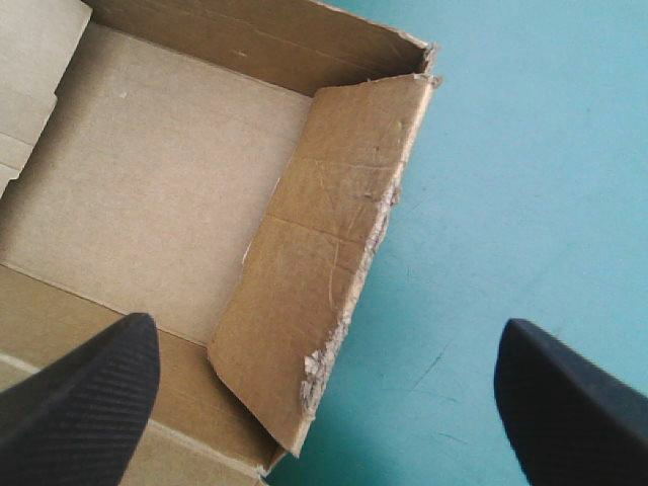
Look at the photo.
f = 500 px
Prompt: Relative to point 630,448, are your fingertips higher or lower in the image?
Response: higher

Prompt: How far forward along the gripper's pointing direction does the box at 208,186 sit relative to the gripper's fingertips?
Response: 8 in

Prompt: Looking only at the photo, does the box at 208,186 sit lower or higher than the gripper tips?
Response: higher

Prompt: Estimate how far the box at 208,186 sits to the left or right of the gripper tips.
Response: 3 in to the left

